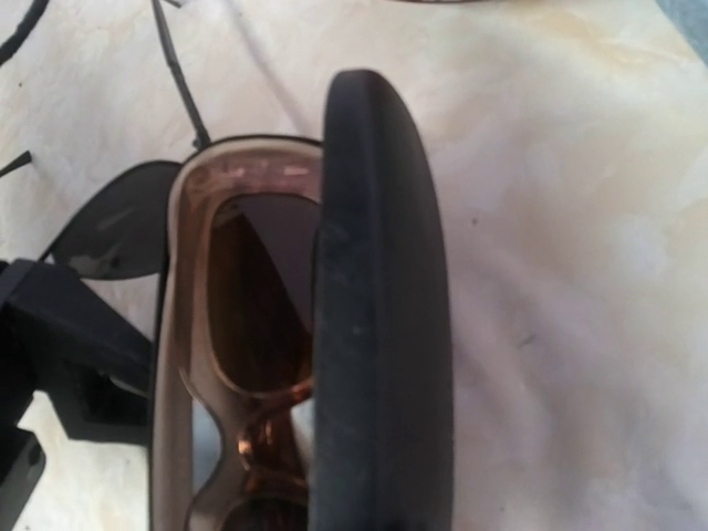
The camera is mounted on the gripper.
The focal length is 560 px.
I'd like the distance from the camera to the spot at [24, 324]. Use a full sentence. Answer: Seen from the camera, the spot at [24, 324] lies at a depth of 15.5 cm.
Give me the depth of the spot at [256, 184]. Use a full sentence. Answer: Seen from the camera, the spot at [256, 184] lies at a depth of 13.5 cm.
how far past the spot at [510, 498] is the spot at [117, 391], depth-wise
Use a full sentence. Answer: The depth gap between the spot at [510, 498] and the farther spot at [117, 391] is 5.7 cm.
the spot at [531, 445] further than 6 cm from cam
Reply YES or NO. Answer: YES
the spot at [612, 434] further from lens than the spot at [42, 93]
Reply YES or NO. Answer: NO
